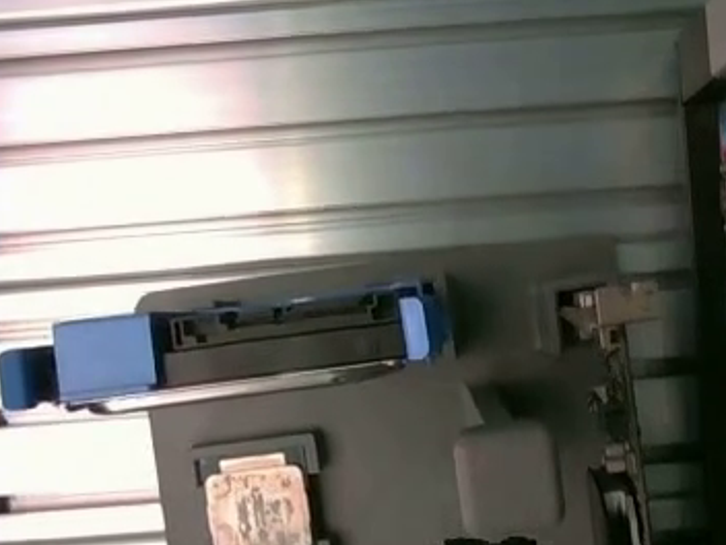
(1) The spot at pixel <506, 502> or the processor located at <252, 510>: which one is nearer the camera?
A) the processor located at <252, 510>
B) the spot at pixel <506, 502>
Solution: B
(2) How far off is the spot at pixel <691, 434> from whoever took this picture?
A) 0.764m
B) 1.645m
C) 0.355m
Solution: C
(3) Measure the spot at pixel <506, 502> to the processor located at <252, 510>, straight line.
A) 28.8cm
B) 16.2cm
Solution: B
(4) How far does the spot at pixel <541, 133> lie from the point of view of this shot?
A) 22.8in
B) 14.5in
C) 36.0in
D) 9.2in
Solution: B
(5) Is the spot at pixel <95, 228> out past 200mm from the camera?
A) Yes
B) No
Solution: A
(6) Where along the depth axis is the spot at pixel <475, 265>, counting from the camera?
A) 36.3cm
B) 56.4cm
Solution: A
